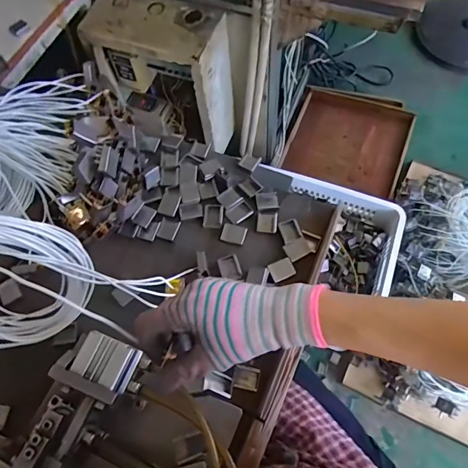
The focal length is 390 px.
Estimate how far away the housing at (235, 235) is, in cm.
53.4
